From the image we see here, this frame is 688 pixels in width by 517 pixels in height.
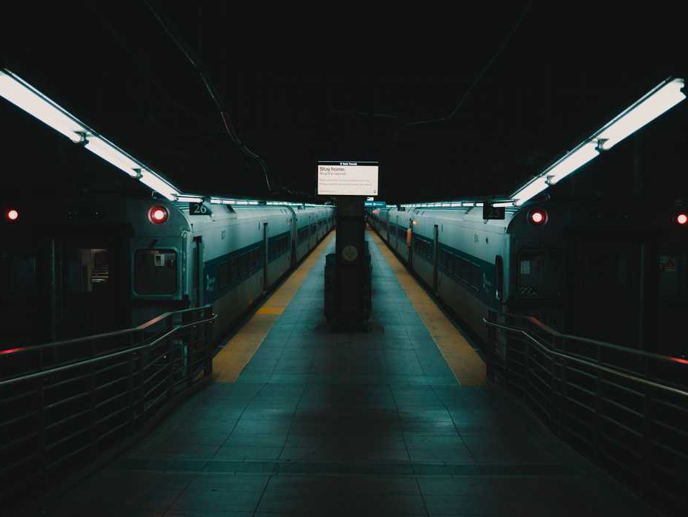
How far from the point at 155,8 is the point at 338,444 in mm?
4554

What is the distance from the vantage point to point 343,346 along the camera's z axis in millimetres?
11696

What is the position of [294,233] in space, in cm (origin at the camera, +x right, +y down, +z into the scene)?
(-211, -109, 2747)

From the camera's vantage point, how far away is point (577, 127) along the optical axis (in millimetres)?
7171

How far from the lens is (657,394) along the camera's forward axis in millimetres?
8591

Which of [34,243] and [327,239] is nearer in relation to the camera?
[34,243]

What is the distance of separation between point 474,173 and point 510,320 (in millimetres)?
20212

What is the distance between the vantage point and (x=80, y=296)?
30.9 feet

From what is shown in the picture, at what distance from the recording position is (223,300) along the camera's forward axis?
12.8 metres

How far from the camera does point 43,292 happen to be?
29.9 ft

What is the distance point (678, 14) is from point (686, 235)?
3.33m

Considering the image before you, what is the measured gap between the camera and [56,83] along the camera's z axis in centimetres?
1203

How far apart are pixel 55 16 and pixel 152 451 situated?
7671 mm

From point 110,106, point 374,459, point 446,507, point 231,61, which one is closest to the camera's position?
point 446,507

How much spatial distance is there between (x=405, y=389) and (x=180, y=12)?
6.04 metres

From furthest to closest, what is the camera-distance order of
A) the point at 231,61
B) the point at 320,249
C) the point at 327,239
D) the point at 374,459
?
the point at 327,239, the point at 320,249, the point at 231,61, the point at 374,459

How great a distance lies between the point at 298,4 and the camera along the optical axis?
30.2 feet

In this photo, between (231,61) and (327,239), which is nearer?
(231,61)

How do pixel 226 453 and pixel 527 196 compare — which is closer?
pixel 226 453

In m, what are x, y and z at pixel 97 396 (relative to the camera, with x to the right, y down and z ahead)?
(-3.45, 1.94, 9.05)

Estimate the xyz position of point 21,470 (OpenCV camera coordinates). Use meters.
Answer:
(-3.42, 2.25, 6.84)

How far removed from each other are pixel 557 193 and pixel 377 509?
280 inches

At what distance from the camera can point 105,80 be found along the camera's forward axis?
41.3 feet
